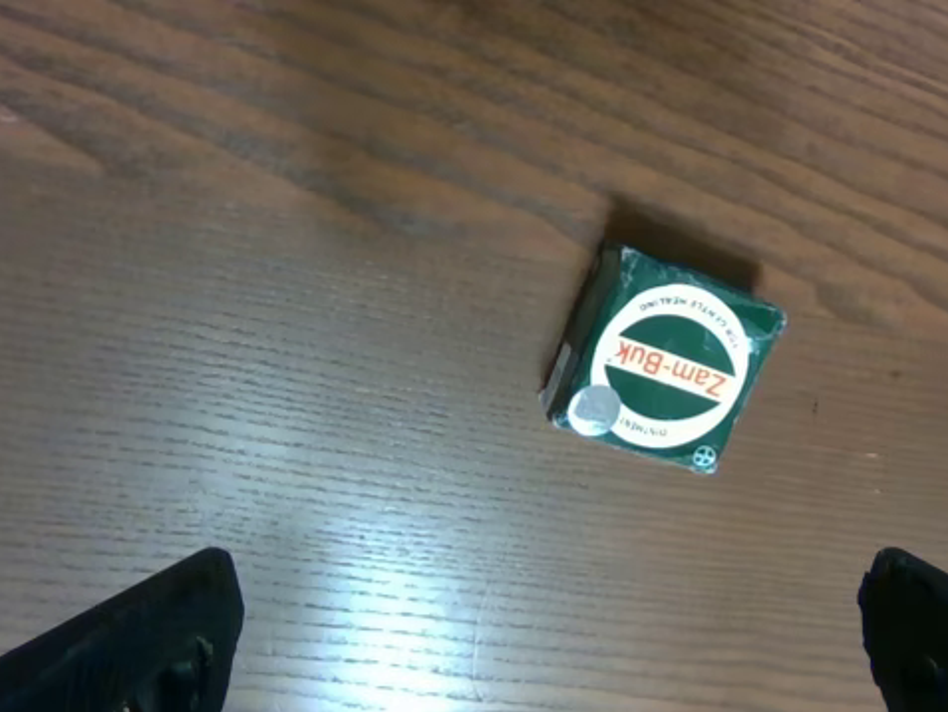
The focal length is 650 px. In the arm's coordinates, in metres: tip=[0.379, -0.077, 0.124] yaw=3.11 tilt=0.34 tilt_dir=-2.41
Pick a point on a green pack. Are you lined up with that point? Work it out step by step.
Green pack: pixel (670, 335)
Going straight down, the gripper lands at: (444, 373)
Error right in the picture ≈ 0.071 m
Error up in the picture ≈ 0.016 m
Picture right, in the arm's axes = (cos(yaw), sin(yaw)) = (cos(3.11), sin(3.11)) = (-1.000, 0.032)
Picture up, in the arm's axes = (-sin(yaw), cos(yaw)) = (-0.032, -1.000)
Move = error right × picture right + error up × picture up = 0.071 × (-1.000, 0.032) + 0.016 × (-0.032, -1.000) = (-0.072, -0.014) m
Goal = tip + move = (0.379, -0.077) + (-0.072, -0.014) = (0.307, -0.091) m
Distance to move = √((-0.072)² + (-0.014)²) = 0.073 m
Lined up (within 0.02 m)? 0.073 ≥ 0.02, so no
